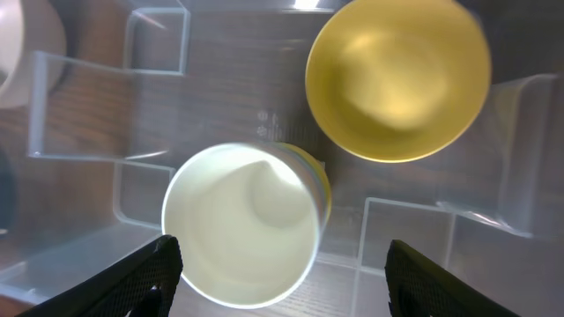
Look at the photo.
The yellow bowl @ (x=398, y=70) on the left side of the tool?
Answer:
nope
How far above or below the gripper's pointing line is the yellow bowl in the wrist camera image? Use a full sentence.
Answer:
For the arm to point straight at the yellow bowl, its up/down shift in the gripper's own frame is 3.9 centimetres up.
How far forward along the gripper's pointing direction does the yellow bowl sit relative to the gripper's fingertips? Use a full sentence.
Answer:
To be level with the yellow bowl, the gripper must still advance 16.9 centimetres.
